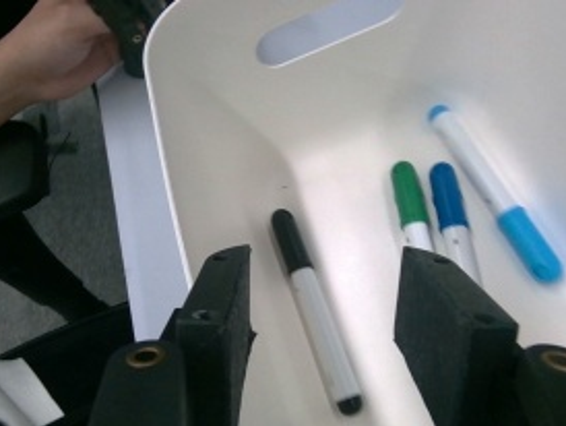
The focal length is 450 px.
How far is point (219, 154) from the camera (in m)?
0.26
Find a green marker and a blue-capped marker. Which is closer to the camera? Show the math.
Green marker: at (403, 174), depth ≈ 28.6 cm
Blue-capped marker: at (533, 253), depth ≈ 25.1 cm
Depths: 25.1 < 28.6
Closer to the camera: blue-capped marker
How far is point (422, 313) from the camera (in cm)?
9.1
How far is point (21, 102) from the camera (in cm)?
35.4
